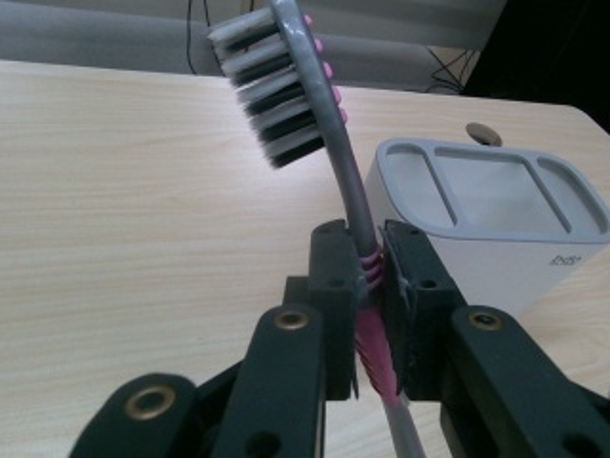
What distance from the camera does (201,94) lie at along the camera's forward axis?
16.60 inches

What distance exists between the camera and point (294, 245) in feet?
1.06

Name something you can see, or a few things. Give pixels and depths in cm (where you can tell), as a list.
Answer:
- holder [494,205]: 30.2 cm
- toothbrush [365,277]

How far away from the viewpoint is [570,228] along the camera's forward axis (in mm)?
229

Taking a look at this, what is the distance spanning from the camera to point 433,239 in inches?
7.91

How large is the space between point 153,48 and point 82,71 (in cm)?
124.9

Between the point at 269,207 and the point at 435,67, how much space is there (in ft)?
6.34

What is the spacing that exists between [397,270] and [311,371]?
3.4 cm

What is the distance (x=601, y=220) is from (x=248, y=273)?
23.2 centimetres

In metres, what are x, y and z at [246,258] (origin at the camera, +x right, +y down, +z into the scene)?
(-0.042, 0.022, 0.303)

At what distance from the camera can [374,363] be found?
0.10 metres

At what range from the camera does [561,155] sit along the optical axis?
20.11 inches

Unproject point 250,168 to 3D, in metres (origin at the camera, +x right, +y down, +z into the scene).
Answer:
(-0.047, -0.052, 0.366)

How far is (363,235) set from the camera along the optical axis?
95 mm

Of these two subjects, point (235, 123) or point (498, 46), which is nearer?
point (235, 123)

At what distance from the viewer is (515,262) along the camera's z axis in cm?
22.9

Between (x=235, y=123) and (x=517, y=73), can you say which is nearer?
(x=235, y=123)

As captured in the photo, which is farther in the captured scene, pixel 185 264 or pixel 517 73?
pixel 517 73
